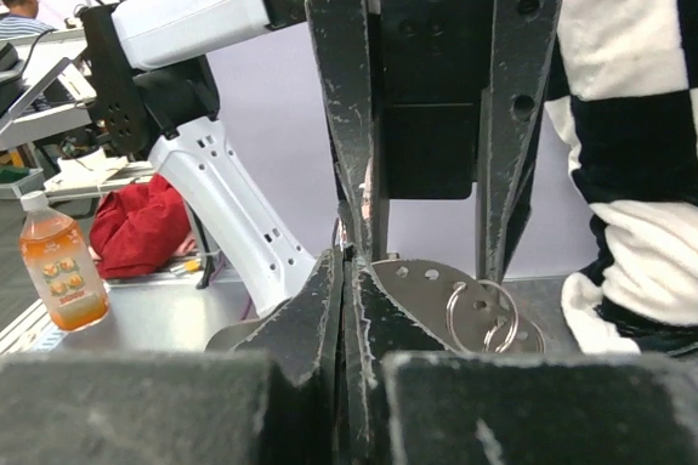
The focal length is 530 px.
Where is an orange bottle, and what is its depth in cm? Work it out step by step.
Location: (54, 247)
Edge pixels: (31, 193), (85, 327)
Size in pixels = sqrt((85 - 31)^2 + (327 - 193)^2) = 144 px
True size ≈ 20.4 cm
Depth = focal length * true size / size in pixels = 530 * 20.4 / 144 = 75.1 cm
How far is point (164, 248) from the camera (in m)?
0.892
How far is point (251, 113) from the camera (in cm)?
75.6
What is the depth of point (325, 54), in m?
0.186
